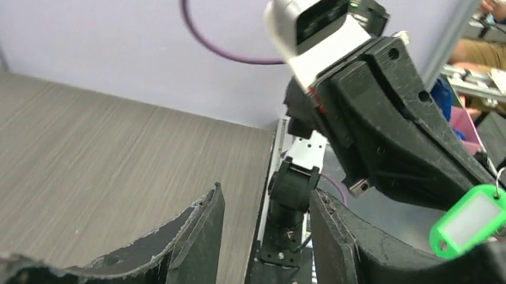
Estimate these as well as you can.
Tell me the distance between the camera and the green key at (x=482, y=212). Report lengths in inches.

It's roughly 6.7 inches from the lens.

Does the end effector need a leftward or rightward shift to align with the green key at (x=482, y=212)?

It's right for the green key at (x=482, y=212).

